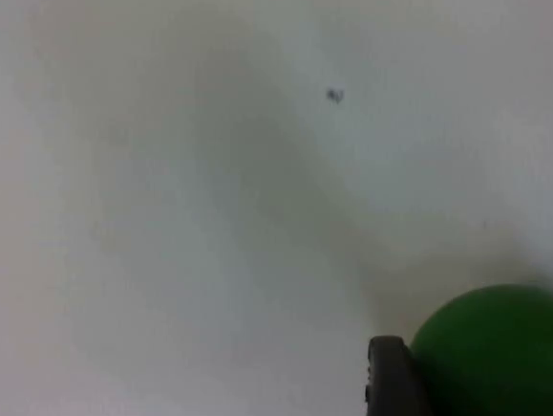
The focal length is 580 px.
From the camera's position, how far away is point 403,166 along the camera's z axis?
0.138m

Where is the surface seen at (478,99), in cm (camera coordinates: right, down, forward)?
(4.7, -2.5, 13.7)

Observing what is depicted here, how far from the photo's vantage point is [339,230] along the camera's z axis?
139mm

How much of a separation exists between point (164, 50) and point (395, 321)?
3.32 inches

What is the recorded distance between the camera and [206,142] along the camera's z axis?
13.9 centimetres

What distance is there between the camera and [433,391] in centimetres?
11.0

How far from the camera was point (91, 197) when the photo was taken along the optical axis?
0.140m

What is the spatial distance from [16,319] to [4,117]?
48 millimetres

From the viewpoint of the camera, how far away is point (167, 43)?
137mm

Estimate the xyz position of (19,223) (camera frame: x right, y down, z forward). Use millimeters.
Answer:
(-61, 4, 141)

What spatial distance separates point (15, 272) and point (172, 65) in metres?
0.061

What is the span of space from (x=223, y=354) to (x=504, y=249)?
0.072m

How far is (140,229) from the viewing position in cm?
14.0

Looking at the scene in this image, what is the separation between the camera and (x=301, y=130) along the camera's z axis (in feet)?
0.453

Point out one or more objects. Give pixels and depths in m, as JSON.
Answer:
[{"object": "ball", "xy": [503, 360], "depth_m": 0.105}]
